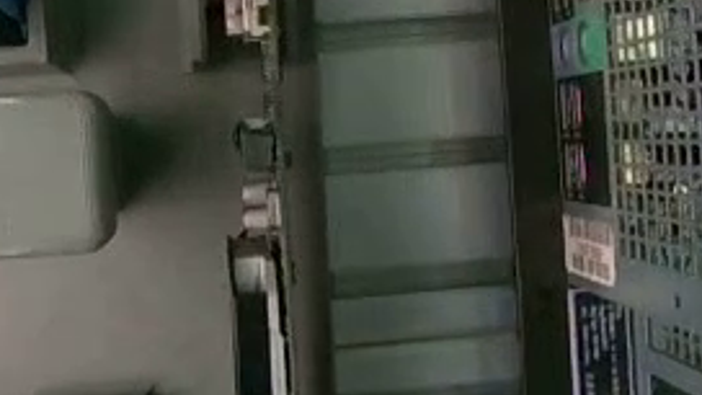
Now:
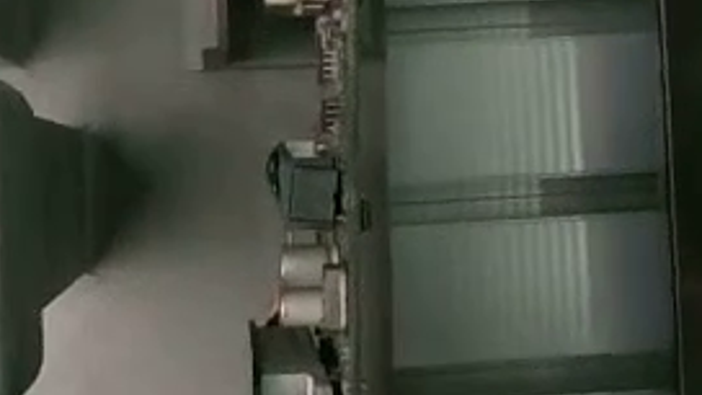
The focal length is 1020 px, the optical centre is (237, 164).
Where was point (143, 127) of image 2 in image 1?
[153, 113]
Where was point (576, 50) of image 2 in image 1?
[447, 52]
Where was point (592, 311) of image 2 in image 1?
[460, 230]
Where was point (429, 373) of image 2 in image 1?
[353, 275]
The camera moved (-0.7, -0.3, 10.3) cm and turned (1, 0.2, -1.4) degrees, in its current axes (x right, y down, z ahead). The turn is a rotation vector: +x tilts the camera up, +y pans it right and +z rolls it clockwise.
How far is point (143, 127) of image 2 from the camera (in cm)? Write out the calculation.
In image 1: (153, 113)
Lens distortion: small
Without the rotation = (153, 113) rotated by (-1, -0.2, 1.4) degrees = (151, 129)
Disparity in x = 151 - 143 = 8 px, too small to triangulate
Depth by eye ~ 21.9 cm
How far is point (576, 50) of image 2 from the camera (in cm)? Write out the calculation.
In image 1: (447, 52)
Lens distortion: small
Without the rotation = (447, 52) rotated by (-1, -0.2, 1.4) degrees = (445, 75)
Disparity in x = 445 - 576 = -131 px
Pixels from centre = 445 - 237 = 208 px
Depth = (focal length * move right - pixels from centre * move ahead) / disparity = (1020 * (-0.7) - 208 * 10.3) / (-131) = (-714 - 2142.4) / (-131) = -2856.4 / (-131) = 21.8 cm
